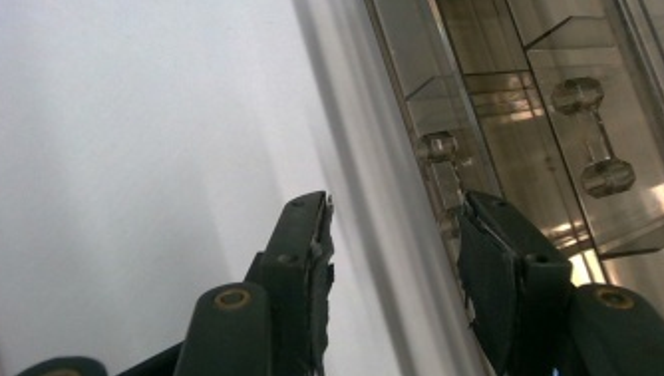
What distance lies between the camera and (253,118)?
0.18m

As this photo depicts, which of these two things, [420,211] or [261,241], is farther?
[420,211]

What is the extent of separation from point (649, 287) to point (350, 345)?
0.10 meters

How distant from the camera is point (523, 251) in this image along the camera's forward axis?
7.3cm

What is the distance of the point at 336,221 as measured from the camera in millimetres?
180

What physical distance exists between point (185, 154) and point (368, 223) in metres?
0.08

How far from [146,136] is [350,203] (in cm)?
8.3

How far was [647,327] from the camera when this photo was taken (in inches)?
2.32

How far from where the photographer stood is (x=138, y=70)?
0.17 metres

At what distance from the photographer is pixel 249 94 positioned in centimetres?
18.2

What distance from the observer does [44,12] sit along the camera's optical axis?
0.16 meters

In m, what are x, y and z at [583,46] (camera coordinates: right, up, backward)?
(0.073, 0.041, -0.121)

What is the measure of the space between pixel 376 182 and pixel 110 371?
121mm

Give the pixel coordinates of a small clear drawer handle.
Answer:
(436, 148)

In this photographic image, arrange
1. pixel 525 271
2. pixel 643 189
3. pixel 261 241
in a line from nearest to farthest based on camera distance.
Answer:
pixel 525 271
pixel 643 189
pixel 261 241

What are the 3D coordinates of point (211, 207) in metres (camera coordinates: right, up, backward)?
(-0.045, -0.008, -0.164)

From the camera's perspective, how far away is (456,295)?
19.1 cm

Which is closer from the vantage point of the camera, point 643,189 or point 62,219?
point 643,189
